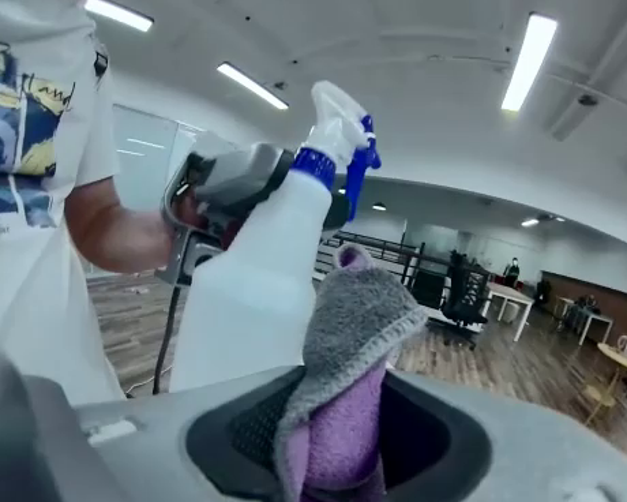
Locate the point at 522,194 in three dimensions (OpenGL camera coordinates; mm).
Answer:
(2935, 879, -2031)

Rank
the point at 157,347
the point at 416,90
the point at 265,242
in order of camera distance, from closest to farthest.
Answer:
the point at 265,242 → the point at 157,347 → the point at 416,90

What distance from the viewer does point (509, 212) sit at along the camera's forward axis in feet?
12.195

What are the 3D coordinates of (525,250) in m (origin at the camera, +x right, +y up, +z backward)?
(5.247, 0.106, -3.593)

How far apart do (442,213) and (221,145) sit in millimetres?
5311

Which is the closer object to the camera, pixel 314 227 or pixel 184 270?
pixel 314 227

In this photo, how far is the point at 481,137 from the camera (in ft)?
7.353

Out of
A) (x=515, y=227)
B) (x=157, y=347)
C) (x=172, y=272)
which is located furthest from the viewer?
(x=515, y=227)

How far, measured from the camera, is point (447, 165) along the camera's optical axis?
2.591 meters

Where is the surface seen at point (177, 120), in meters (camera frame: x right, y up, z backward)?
(-2.100, 1.972, -2.659)

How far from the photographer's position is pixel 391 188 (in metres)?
4.736

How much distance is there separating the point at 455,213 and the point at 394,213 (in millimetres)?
1531

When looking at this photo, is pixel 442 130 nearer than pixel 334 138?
No

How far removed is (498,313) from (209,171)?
5.546m

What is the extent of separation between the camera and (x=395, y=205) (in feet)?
15.579

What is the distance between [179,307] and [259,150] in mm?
2482

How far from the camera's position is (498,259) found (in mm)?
3977

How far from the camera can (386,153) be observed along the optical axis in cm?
305.3

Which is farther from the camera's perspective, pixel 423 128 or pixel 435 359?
pixel 423 128

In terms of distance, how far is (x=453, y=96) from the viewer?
2.242m

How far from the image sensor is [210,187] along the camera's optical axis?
0.117 meters

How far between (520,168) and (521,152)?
0.256 m

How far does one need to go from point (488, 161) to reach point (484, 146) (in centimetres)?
23.6
